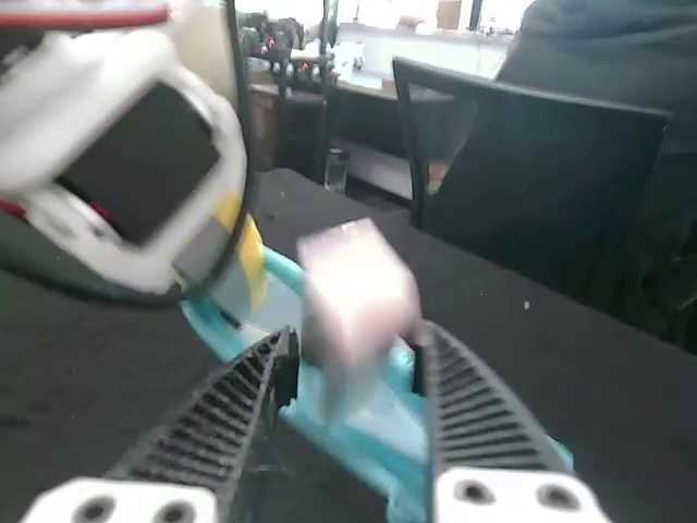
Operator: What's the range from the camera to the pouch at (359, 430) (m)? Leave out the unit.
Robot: 0.145
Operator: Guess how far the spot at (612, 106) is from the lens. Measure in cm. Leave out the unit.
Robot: 58.3
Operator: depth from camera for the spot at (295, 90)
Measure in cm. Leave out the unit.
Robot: 220.6
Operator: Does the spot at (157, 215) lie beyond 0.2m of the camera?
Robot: no
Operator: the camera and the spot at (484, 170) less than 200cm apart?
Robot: yes
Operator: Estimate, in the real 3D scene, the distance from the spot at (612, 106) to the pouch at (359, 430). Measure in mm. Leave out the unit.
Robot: 585
